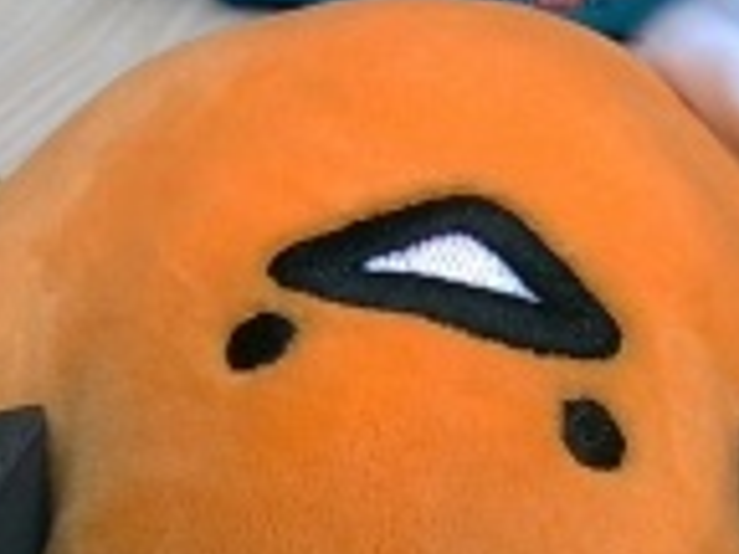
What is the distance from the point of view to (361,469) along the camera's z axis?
0.081 meters

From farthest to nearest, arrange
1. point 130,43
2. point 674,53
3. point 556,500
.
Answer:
point 130,43 > point 674,53 > point 556,500

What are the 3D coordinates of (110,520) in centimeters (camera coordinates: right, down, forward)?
(-2.0, 1.8, 8.2)

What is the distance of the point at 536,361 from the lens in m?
0.089

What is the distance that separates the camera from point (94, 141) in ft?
0.373

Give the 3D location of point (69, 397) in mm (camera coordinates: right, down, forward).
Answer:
(-25, 10, 91)

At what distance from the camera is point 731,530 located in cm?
8.9

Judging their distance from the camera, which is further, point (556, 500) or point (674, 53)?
point (674, 53)

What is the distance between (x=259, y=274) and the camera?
9.2cm

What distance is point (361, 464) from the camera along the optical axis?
0.081m

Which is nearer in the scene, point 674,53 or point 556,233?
point 556,233

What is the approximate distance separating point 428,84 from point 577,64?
2.0cm

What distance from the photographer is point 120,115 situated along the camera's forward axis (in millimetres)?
115

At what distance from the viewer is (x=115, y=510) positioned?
8.2 cm

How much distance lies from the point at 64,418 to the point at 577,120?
0.053 metres

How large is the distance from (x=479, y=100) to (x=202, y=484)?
4.5 centimetres

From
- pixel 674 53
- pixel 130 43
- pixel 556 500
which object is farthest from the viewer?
pixel 130 43

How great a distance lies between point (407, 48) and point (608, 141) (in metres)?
0.021

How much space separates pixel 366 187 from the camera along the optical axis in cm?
9.7

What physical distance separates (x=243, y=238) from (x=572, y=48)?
4.7 centimetres

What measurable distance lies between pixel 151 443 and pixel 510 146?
0.042 metres

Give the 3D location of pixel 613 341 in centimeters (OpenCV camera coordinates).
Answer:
(2.0, 0.5, 9.2)
